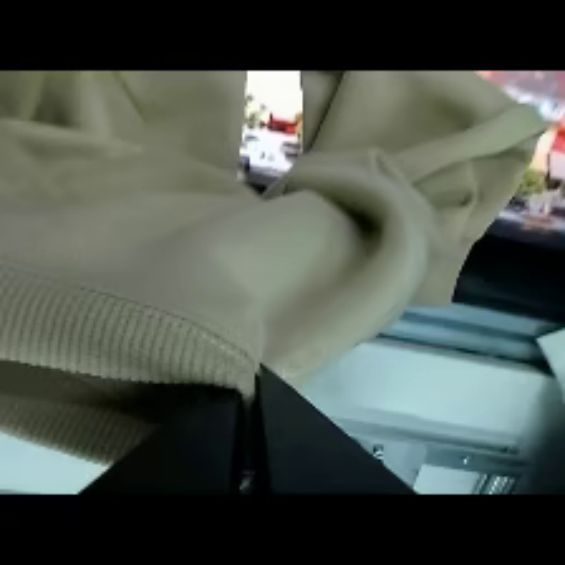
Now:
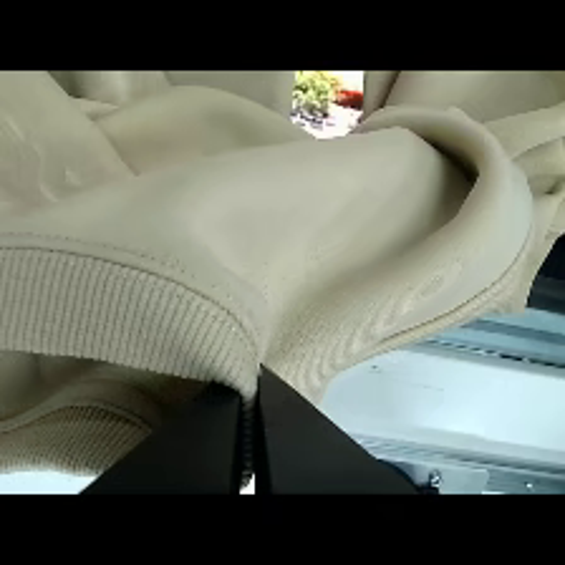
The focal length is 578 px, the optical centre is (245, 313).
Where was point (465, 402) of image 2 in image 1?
[403, 385]
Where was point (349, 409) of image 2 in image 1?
[302, 391]
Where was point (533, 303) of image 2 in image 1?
[458, 299]
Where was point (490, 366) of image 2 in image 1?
[423, 354]
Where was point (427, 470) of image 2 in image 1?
[372, 444]
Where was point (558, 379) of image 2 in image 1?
[482, 365]
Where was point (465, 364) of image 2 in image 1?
[401, 351]
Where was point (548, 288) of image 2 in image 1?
[469, 286]
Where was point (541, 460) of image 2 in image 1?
[470, 437]
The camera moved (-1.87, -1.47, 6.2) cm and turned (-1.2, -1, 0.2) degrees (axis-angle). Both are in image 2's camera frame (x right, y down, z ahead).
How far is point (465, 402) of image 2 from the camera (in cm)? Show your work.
Same point in image 1: (403, 385)
Lens distortion: small
With the camera's turn undone = (403, 385) rotated by (1.2, 1, -0.2) degrees = (414, 372)
Parallax in x = 414 - 465 = -51 px
Pixels from centre = 414 - 245 = 169 px
Depth = (focal length · move right - pixels from centre · move ahead) / parallax = (578 · (-1.87) - 169 · 6.2) / (-51) = (-1080.86 - 1047.8) / (-51) = -2128.66 / (-51) = 41.7 cm
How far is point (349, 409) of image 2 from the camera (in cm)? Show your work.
Same point in image 1: (302, 391)
Lens distortion: small
With the camera's turn undone = (302, 391) rotated by (1.2, 1, -0.2) degrees = (312, 379)
Parallax in x = 312 - 349 = -37 px
Pixels from centre = 312 - 245 = 67 px
Depth = (focal length · move right - pixels from centre · move ahead) / parallax = (578 · (-1.87) - 67 · 6.2) / (-37) = (-1080.86 - 415.4) / (-37) = -1496.26 / (-37) = 40.4 cm
